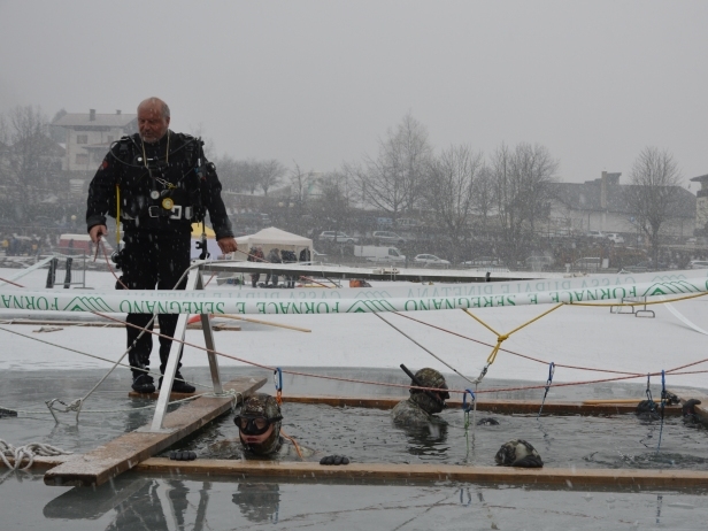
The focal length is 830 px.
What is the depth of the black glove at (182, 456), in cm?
442.6
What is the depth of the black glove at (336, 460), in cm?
428.9
